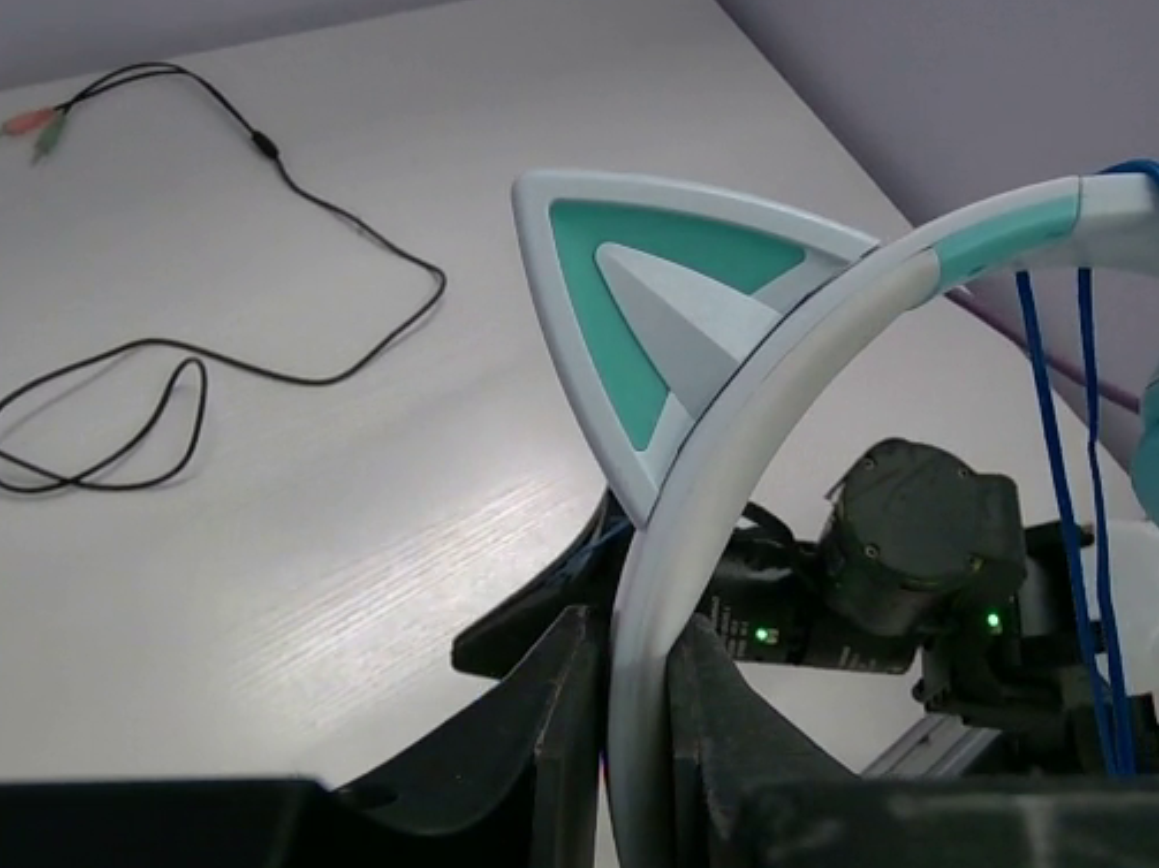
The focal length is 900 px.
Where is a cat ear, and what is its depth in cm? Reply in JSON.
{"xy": [657, 279], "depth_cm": 13.1}
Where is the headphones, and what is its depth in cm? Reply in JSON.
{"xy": [703, 309], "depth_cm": 13.0}
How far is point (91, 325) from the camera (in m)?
0.545
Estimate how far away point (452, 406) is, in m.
0.599
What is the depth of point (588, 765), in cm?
11.8
